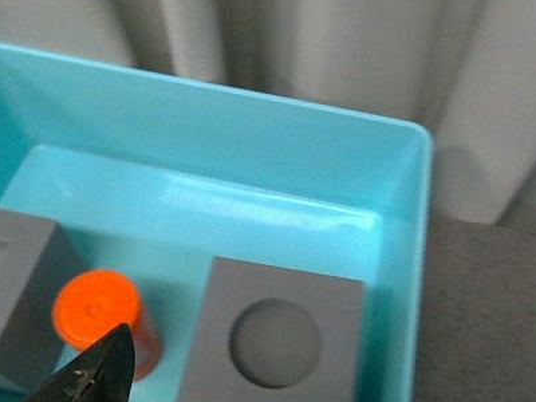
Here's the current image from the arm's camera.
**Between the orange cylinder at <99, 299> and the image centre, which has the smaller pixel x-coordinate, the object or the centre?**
The object.

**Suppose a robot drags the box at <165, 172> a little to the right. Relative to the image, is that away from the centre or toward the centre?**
Toward the centre.

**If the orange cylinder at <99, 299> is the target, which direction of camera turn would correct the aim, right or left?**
Left.

